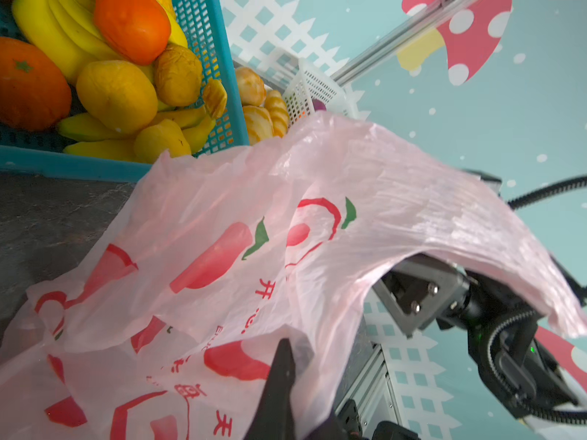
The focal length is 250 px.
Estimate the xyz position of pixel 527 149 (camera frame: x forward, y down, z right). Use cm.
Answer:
(50.4, -13.7, 48.6)

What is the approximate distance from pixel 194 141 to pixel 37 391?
0.867ft

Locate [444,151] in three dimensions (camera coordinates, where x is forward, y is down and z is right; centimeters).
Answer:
(59.5, -15.6, 36.8)

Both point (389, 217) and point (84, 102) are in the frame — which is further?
point (84, 102)

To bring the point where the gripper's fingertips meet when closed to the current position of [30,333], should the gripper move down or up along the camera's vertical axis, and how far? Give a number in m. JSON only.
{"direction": "down", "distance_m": 0.036}

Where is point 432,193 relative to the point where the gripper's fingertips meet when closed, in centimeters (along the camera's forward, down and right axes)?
(2.8, -6.1, 7.1)

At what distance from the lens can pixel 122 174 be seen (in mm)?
204

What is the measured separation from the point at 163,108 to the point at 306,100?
303mm

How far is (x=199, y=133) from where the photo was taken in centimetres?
32.6

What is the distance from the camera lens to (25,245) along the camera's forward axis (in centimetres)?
22.4

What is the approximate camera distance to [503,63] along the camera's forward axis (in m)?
0.520

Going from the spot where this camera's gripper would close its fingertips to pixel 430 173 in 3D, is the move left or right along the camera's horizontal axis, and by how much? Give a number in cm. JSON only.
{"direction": "right", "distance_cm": 7.3}

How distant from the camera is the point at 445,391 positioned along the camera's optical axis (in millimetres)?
626

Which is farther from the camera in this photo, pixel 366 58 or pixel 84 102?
pixel 366 58

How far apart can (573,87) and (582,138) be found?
0.093 meters

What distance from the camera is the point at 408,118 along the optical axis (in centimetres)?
64.0

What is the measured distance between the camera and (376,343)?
0.720 m

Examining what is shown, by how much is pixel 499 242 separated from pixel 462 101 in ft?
2.005

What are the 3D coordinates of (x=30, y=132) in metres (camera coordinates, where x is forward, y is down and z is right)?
(0.242, -0.081, -0.261)

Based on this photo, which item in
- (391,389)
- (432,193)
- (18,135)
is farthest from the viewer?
(391,389)

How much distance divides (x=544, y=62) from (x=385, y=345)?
71.4 cm

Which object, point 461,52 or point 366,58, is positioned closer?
point 461,52

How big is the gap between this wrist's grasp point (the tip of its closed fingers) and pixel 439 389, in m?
0.742

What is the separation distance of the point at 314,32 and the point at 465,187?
59.1 centimetres

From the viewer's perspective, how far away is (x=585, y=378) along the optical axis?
0.476 m

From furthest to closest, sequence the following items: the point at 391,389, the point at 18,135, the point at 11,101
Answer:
1. the point at 391,389
2. the point at 18,135
3. the point at 11,101

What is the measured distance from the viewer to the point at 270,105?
543 mm
